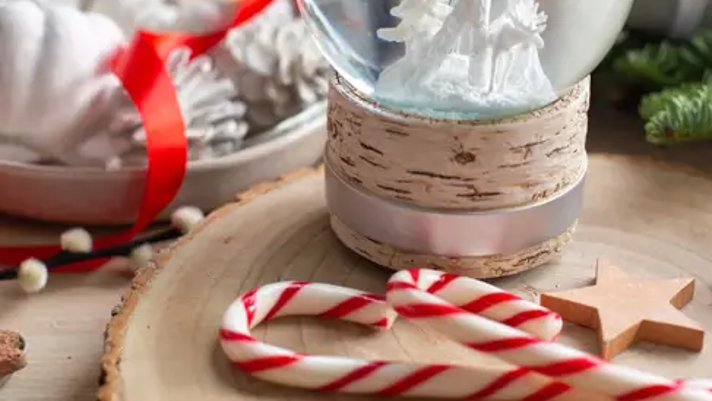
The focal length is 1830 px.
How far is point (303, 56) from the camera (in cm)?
66.2
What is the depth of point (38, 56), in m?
0.617
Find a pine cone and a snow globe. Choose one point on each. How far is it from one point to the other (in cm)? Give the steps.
Pine cone: at (196, 110), depth ≈ 63.6 cm
Snow globe: at (462, 16), depth ≈ 55.0 cm
Offset across the image ≈ 9.2 cm
Depth offset = 63.6 - 55.0 = 8.6 cm
Straight-line distance = √(offset across the image² + depth offset²) = √(9.2² + 8.6²) = 12.6 cm
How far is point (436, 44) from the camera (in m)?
0.556
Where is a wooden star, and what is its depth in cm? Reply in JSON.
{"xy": [630, 310], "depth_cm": 53.8}
